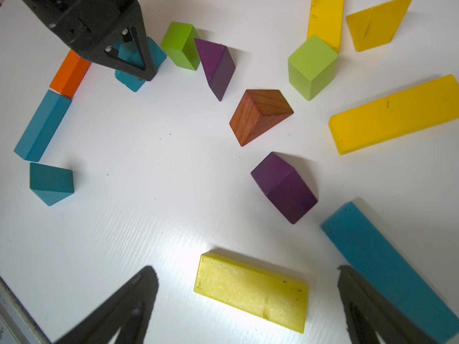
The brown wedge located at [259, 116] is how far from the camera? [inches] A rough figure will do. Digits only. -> 6
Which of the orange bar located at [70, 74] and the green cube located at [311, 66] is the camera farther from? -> orange bar
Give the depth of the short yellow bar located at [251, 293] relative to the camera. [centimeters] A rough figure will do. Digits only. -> 15
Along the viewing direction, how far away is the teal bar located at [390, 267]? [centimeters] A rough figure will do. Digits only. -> 13
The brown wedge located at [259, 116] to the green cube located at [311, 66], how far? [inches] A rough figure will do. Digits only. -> 2
